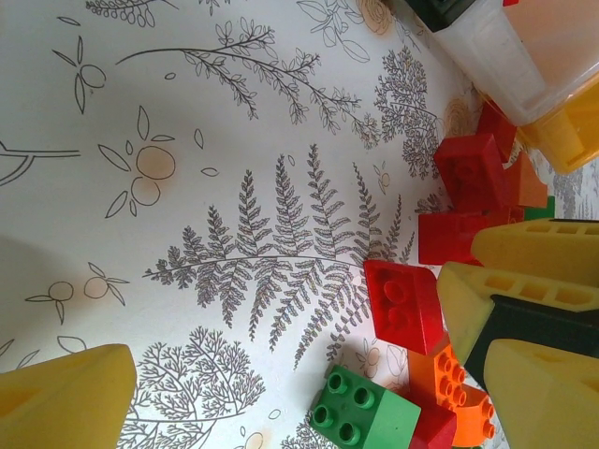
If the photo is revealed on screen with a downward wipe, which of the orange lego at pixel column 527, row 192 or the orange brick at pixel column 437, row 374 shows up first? The orange lego.
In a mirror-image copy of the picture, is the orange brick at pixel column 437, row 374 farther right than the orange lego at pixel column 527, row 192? Yes.
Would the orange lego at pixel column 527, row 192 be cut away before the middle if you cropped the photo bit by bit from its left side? No.
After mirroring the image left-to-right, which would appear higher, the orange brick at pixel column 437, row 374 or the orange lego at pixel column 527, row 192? The orange lego.
